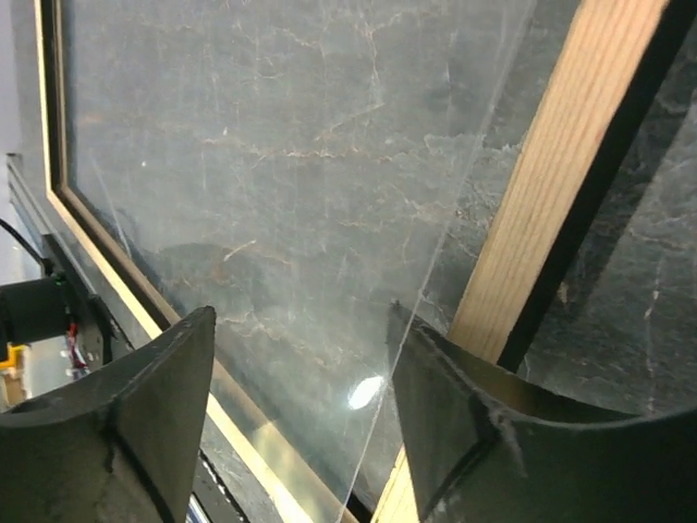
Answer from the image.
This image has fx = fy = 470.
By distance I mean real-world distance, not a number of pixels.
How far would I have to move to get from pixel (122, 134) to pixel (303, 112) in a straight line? About 196 millimetres.
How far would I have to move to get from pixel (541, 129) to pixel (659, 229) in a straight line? About 35 millimetres.
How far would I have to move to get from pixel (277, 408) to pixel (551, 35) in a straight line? About 194 millimetres.
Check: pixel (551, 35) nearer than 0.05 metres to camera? No.
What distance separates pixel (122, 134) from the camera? About 319 millimetres.
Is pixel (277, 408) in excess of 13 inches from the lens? No.
